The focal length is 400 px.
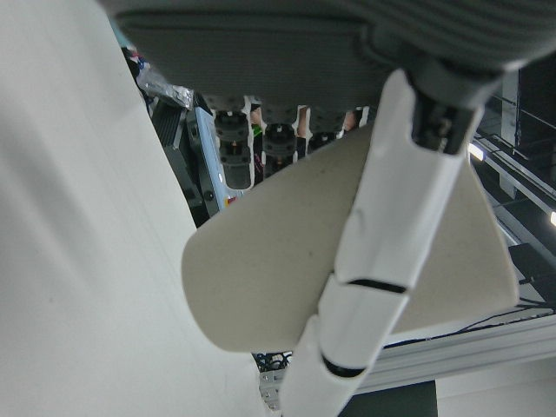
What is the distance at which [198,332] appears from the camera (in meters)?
0.457

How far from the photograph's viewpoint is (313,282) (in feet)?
0.364

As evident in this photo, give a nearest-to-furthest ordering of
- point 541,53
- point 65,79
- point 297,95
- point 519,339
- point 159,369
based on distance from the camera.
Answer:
point 541,53 < point 297,95 < point 65,79 < point 159,369 < point 519,339

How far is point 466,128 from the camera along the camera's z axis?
7.0cm

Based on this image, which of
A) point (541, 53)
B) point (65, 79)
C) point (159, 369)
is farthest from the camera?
point (159, 369)

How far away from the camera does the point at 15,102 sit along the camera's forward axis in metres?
0.246

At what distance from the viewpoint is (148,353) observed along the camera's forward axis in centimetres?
33.6

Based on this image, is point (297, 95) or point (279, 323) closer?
point (297, 95)

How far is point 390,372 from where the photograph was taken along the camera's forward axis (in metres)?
0.640

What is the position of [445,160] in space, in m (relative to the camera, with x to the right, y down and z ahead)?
(0.030, -0.008, 0.072)

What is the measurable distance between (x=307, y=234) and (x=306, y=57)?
0.159 ft

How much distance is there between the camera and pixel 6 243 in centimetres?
21.5

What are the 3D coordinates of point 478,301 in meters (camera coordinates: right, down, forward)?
(0.049, 0.023, 0.098)

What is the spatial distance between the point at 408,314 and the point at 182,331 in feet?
1.155

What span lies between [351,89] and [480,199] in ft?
0.128

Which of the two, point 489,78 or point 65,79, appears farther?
point 65,79

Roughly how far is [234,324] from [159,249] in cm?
30.3

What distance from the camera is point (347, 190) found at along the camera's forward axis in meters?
0.107

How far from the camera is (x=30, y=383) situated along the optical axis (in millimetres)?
209

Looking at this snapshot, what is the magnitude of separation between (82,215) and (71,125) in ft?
0.228

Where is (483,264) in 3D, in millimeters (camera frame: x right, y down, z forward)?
(48, 14, 95)

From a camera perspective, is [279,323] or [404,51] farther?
[279,323]

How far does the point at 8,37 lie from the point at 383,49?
0.275m
